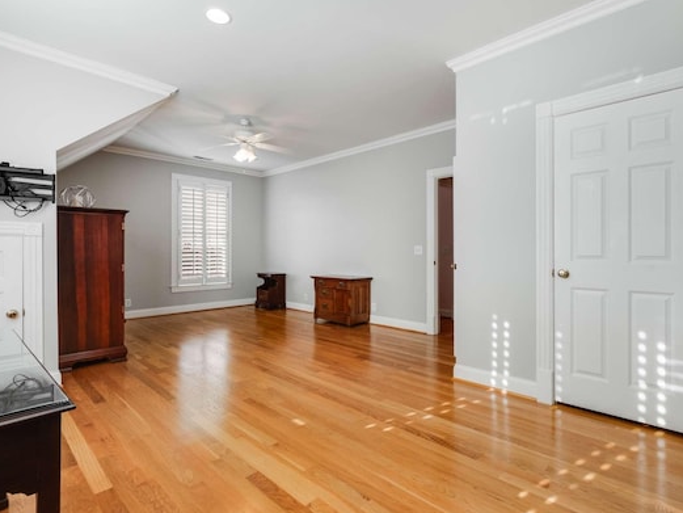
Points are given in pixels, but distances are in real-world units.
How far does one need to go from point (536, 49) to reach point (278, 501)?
11.1ft

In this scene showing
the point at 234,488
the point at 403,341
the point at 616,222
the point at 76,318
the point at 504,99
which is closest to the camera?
the point at 234,488

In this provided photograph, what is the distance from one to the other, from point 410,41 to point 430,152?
89.7 inches

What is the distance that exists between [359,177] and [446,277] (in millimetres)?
2369

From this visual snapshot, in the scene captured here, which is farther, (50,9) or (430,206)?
(430,206)

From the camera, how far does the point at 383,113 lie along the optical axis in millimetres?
4590

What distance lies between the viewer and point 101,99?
3.56m

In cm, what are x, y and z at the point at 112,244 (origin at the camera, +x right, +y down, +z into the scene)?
(-233, -13, 403)

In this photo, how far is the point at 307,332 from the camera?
210 inches

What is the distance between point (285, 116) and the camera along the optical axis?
185 inches

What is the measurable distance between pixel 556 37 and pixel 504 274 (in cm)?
182

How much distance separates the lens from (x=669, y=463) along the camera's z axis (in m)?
1.98

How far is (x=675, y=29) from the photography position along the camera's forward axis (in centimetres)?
222

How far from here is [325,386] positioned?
128 inches

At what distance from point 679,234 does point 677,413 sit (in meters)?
1.10

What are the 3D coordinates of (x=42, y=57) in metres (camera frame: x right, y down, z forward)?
(-2.46, -1.65, 3.25)

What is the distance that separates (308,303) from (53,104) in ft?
15.4

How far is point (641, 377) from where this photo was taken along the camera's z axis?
2399 mm

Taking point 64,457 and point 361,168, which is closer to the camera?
point 64,457

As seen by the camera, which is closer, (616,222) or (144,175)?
(616,222)

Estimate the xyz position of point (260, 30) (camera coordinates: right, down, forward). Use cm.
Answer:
(-62, -173, 292)

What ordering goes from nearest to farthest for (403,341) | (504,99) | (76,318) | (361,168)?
(504,99) → (76,318) → (403,341) → (361,168)

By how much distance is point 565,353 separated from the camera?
8.95 feet
